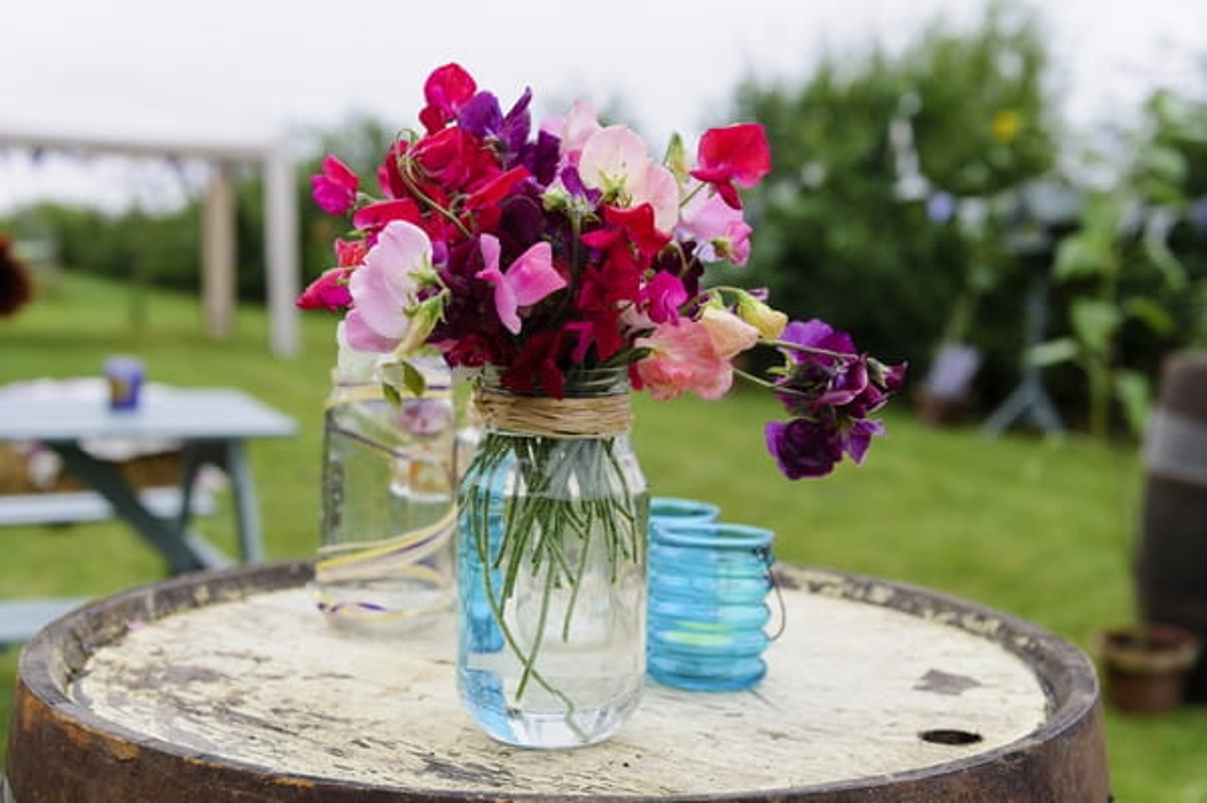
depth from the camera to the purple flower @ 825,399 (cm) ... 93
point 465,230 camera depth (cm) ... 88
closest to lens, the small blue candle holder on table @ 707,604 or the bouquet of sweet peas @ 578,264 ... bouquet of sweet peas
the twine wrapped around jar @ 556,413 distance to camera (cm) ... 92
